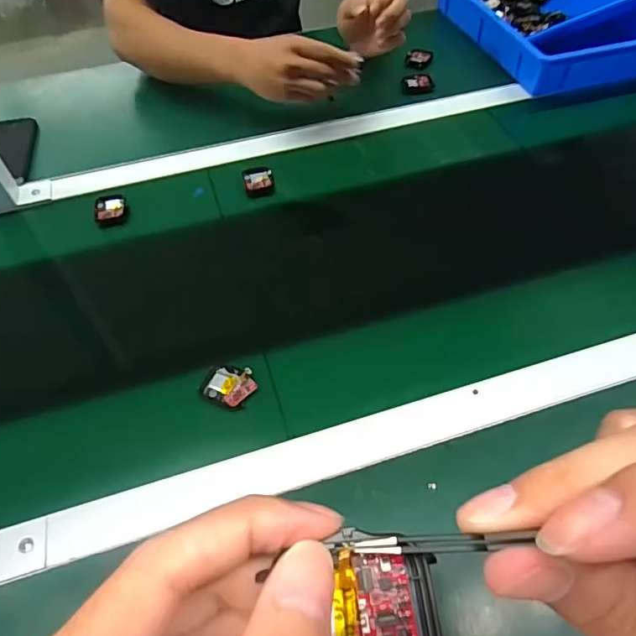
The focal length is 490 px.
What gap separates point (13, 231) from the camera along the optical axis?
641 millimetres

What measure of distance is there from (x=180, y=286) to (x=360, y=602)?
2.740 feet

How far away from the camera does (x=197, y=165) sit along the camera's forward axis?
2.129 feet

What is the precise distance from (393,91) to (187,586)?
76.5cm

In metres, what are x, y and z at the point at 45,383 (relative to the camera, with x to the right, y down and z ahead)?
(-0.428, 0.104, 0.774)

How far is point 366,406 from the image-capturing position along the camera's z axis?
0.448 m

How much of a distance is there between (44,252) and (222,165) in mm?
263

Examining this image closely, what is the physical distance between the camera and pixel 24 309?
0.722 m

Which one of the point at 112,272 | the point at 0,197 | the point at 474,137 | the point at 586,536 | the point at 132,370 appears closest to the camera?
the point at 586,536

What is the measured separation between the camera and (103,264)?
81.3cm

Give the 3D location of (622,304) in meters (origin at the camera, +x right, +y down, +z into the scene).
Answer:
(0.301, -0.013, 0.489)

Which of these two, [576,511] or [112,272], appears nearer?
[576,511]

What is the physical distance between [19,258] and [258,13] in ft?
2.027

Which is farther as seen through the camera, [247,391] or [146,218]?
[146,218]

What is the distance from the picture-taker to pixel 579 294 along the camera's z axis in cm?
50.6

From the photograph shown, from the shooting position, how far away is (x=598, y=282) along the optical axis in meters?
0.502

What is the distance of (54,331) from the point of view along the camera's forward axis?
2.532 feet

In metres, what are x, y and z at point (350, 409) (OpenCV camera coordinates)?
(0.029, 0.083, 0.445)

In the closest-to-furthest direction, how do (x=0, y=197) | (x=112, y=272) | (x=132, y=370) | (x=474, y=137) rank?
(x=0, y=197), (x=474, y=137), (x=112, y=272), (x=132, y=370)

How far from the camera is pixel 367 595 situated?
5.21 inches

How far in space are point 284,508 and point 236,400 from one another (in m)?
0.315

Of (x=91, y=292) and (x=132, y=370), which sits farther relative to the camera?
(x=132, y=370)

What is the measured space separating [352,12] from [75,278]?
56.8cm
